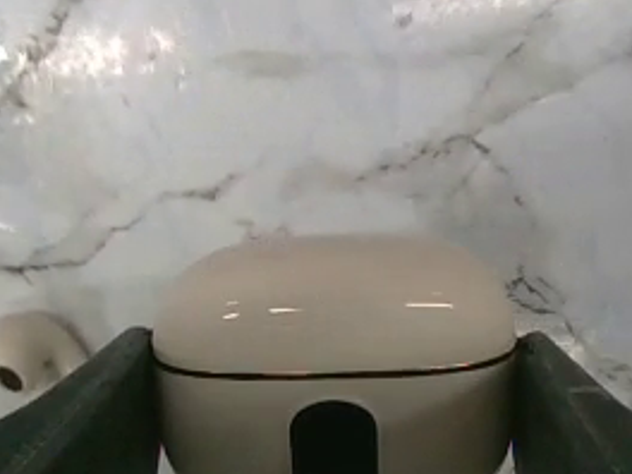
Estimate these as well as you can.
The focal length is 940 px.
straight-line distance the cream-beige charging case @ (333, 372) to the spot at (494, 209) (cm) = 9.2
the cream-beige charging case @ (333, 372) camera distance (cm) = 12.8
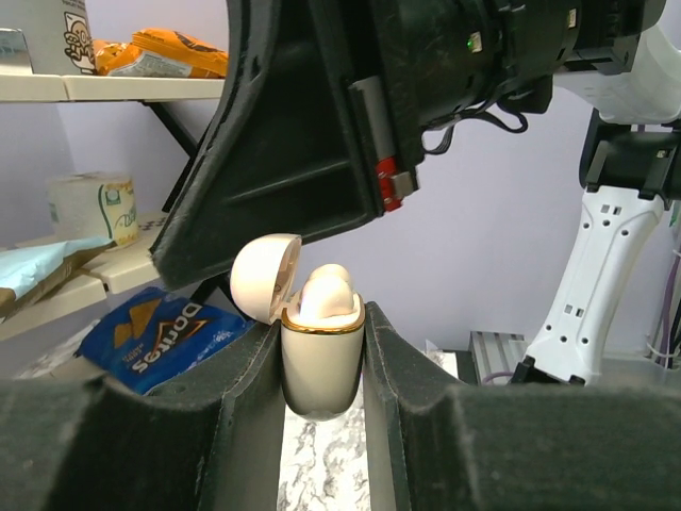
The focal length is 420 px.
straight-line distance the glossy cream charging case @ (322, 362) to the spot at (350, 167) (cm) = 7.3
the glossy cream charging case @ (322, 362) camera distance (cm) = 10.4
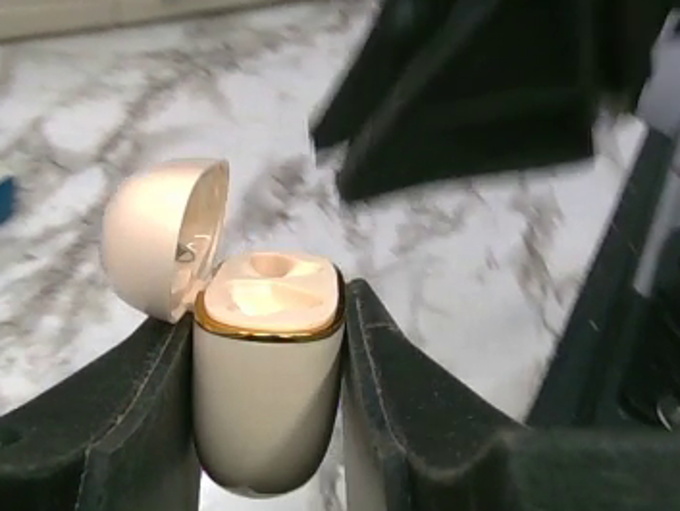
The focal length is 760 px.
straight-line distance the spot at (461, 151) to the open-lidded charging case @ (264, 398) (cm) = 14.7
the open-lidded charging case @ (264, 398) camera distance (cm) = 10.7
